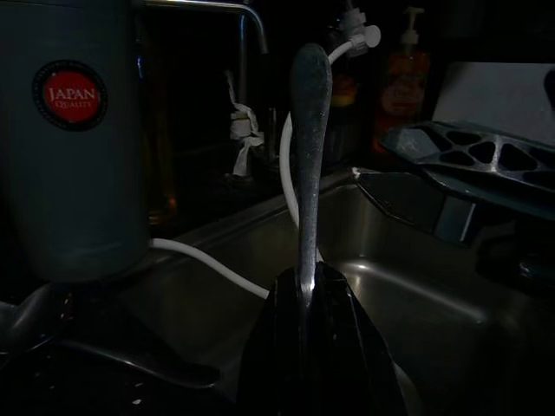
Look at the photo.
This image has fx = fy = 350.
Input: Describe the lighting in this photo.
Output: The scene is very dimly lit, with much of it lost in shadow.
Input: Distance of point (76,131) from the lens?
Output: 253 millimeters.
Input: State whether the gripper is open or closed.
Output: The gripper appears closed, with its dark jaws together around the metal handle.
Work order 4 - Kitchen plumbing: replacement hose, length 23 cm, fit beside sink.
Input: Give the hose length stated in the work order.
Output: The work order gives a hose length of 23 cm.
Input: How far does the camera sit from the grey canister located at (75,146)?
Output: 257 millimeters.
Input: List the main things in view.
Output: Sink, white hose, grey canister, metal utensil handle, pump bottle, spoon
